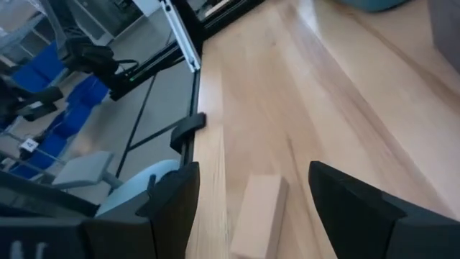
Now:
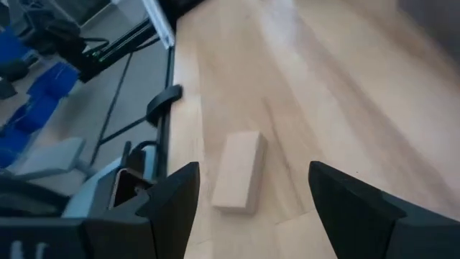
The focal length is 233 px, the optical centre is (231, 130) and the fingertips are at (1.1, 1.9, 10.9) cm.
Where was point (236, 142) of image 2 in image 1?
[258, 185]
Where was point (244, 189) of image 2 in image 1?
[264, 238]
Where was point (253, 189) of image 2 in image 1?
[274, 238]
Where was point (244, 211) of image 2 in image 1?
out of view
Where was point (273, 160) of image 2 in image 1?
[294, 205]
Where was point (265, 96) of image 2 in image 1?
[288, 134]
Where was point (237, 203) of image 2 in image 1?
[257, 252]
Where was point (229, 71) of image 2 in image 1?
[253, 103]
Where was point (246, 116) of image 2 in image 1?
[269, 156]
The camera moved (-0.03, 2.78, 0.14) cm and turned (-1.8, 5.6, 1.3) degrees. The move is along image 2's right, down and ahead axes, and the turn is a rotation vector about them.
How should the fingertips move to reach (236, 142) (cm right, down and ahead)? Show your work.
In image 1: (258, 185)
Lens distortion: small
Corrected for the turn = (258, 185) rotated by (1.8, -5.6, -1.3) degrees = (236, 177)
Disparity in y = 177 - 142 = 35 px
Pixels from centre = 177 - 130 = 47 px
Depth = (focal length · move down - pixels from centre · move ahead) / disparity = (233 · 2.78 - 47 · 0.14) / 35 = (647.74 - 6.58) / 35 = 641.16 / 35 = 18.3 cm
Right of the camera = (x - centre x) · depth / focal length = (236 - 231) · 18.3 / 233 = 0.4 cm
Down from the camera = (y - centre y) · depth / focal length = (142 - 130) · 18.3 / 233 = 0.9 cm
From the fingertips = (right, down, depth) - fingertips = (0.4, 0.9, 18.3) - (1.1, 1.9, 10.9) = (-0.7, -1.0, 7.4) cm
Between the fingers? no
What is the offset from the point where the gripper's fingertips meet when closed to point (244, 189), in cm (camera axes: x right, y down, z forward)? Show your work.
In image 1: (264, 238)
Lens distortion: small
Corrected for the turn = (264, 238) rotated by (1.8, -5.6, -1.3) degrees = (243, 228)
Disparity in y = 228 - 189 = 39 px
Pixels from centre = 228 - 130 = 98 px
Depth = (focal length · move down - pixels from centre · move ahead) / disparity = (233 · 2.78 - 98 · 0.14) / 39 = (647.74 - 13.72) / 39 = 634.02 / 39 = 16.3 cm
Right of the camera = (x - centre x) · depth / focal length = (244 - 231) · 16.3 / 233 = 0.9 cm
Down from the camera = (y - centre y) · depth / focal length = (189 - 130) · 16.3 / 233 = 4.1 cm
From the fingertips = (right, down, depth) - fingertips = (0.9, 4.1, 16.3) - (1.1, 1.9, 10.9) = (-0.2, 2.2, 5.4) cm
Between the fingers? no
